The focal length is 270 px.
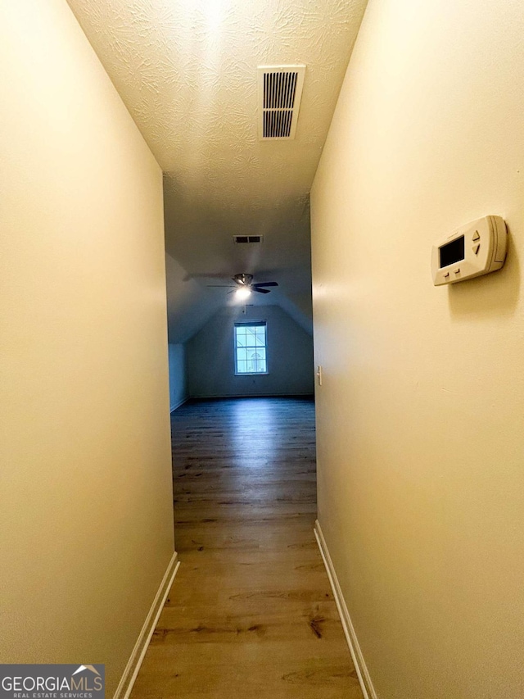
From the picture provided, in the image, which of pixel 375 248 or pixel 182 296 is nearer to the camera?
pixel 375 248

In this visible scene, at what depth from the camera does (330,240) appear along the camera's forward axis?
141cm

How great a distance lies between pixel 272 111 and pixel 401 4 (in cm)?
67

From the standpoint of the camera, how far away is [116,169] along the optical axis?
1.10 metres

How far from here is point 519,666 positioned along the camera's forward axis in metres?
0.41

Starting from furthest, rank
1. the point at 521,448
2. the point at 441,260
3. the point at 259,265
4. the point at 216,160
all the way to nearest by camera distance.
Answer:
1. the point at 259,265
2. the point at 216,160
3. the point at 441,260
4. the point at 521,448

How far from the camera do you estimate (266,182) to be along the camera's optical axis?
5.85 feet

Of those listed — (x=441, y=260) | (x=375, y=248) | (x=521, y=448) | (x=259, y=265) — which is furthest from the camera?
(x=259, y=265)

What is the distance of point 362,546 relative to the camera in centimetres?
106

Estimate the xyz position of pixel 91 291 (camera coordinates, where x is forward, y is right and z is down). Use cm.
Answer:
(91, -57, -20)

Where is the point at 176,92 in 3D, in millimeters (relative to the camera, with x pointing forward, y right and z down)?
(1119, -356, -1068)

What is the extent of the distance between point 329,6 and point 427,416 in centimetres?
126

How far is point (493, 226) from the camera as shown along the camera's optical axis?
1.31 ft

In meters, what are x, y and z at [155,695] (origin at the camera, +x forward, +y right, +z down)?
(1.06, -0.42, 1.36)

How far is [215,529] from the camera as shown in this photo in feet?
6.70

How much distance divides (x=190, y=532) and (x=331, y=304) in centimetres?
194

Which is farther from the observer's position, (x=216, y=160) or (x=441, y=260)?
(x=216, y=160)

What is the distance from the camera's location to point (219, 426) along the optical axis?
4.86 m

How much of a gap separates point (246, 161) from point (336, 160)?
577 mm

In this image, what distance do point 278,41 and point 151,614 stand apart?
96.1 inches

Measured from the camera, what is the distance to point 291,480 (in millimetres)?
2744

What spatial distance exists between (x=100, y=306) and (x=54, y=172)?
396 mm

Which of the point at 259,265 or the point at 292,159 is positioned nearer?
the point at 292,159
